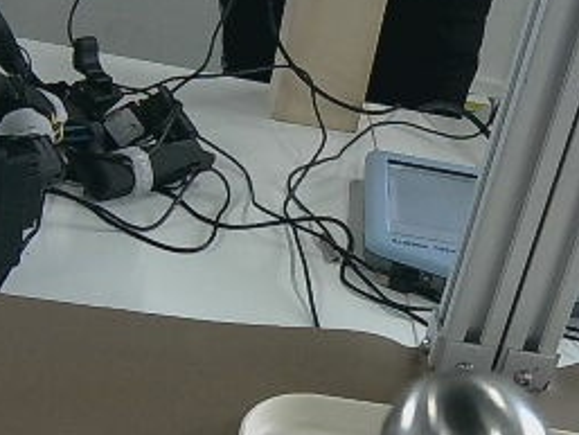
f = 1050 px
| point 393,289 depth (from camera) | 84.8 cm |
| larger camera distance point 361,312 or point 12,323 | point 361,312 |
| camera depth of point 404,415 | 11.7 cm |
| farther from lens, point 143,172 or point 573,82 | point 143,172 |
| point 12,323 to point 404,415 straight line | 43.3 cm |
| distance camera to point 490,400 | 11.4 cm |
